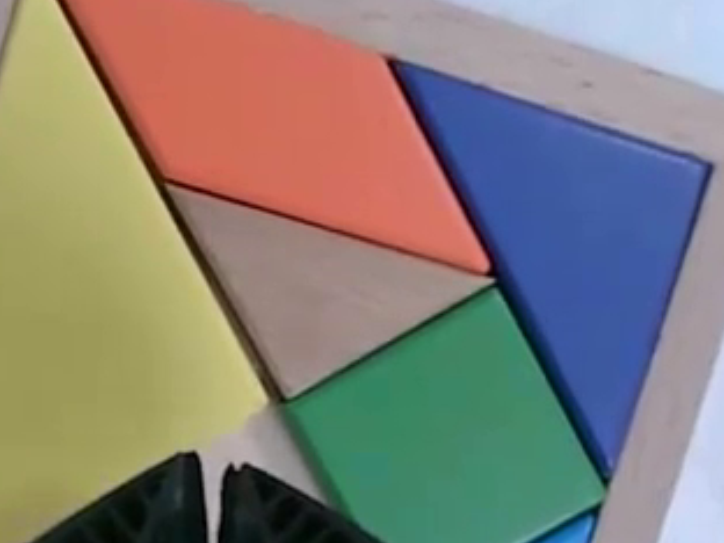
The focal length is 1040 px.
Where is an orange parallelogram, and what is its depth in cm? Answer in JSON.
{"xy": [261, 105], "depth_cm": 15.2}
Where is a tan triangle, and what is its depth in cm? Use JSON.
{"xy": [330, 293], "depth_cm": 15.3}
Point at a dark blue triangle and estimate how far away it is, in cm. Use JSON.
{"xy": [560, 247], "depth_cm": 15.5}
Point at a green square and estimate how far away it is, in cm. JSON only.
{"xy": [449, 444], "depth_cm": 15.4}
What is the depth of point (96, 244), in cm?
15.4
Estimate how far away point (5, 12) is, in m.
0.152
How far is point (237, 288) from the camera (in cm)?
15.2
